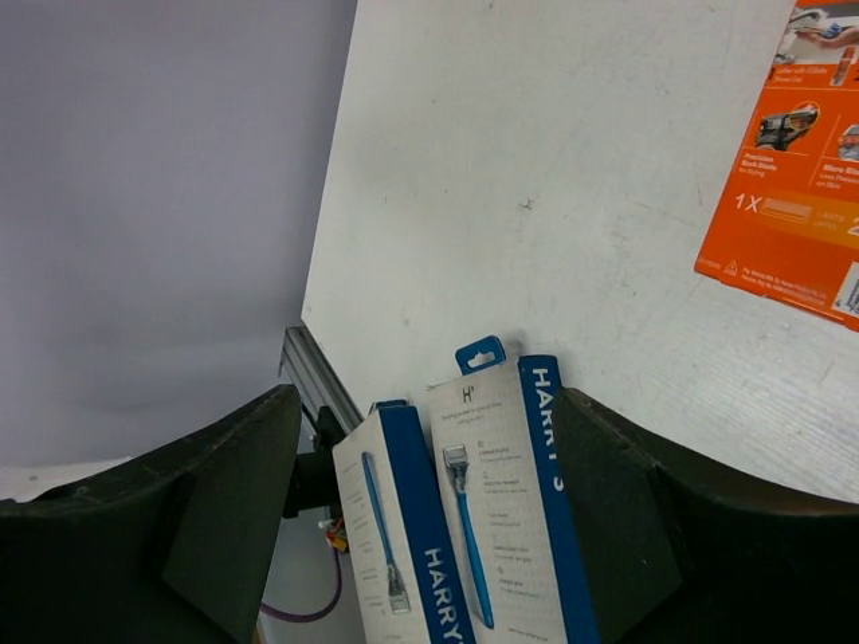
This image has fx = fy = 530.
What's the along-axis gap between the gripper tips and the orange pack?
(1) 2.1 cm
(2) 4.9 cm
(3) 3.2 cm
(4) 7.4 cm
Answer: 4
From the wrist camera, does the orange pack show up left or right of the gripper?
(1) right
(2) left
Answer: 1
